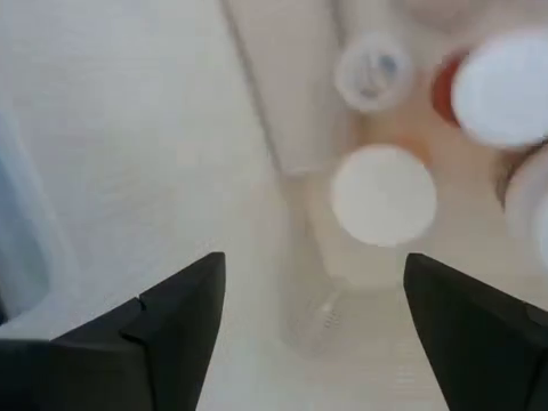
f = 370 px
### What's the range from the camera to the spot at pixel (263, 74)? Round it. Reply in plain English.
About 20 cm from the camera.

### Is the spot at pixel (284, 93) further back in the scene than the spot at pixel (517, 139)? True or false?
true

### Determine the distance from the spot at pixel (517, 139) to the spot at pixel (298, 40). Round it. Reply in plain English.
That's roughly 11 cm.

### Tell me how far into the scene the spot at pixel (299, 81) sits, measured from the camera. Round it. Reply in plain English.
Roughly 19 cm from the viewpoint.

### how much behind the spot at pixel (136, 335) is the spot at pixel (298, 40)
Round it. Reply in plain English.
The spot at pixel (298, 40) is farther by 12 cm.

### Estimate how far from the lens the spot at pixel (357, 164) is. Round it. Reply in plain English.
Looks like 16 cm.

